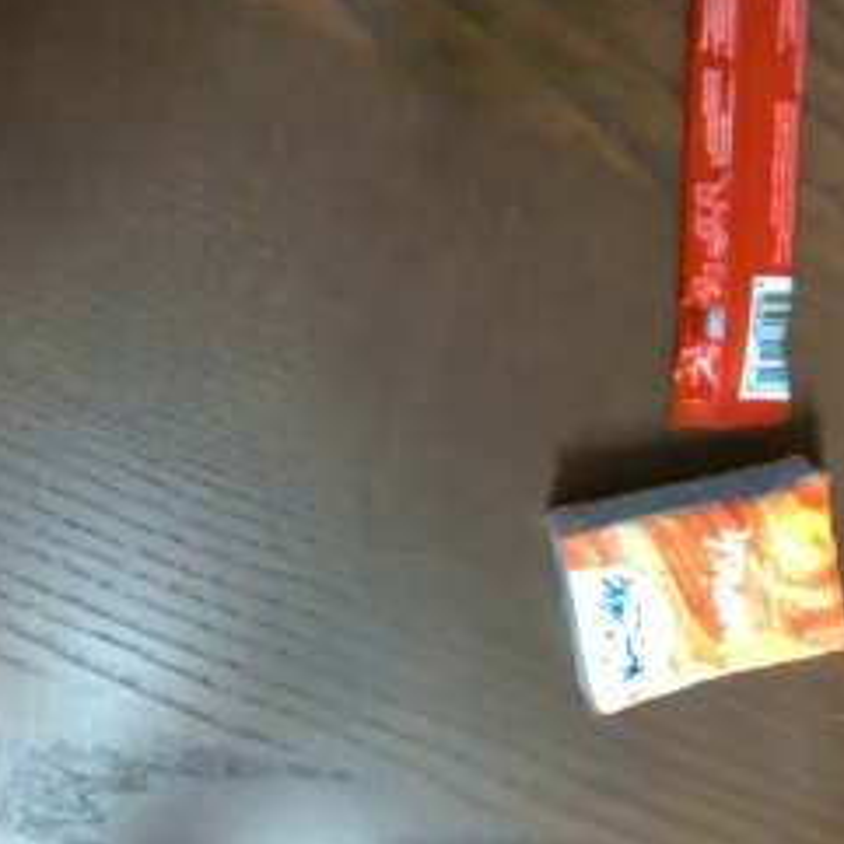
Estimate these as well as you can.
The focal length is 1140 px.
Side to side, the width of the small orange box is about 71 mm.
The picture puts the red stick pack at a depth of 304 mm.
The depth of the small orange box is 293 mm.
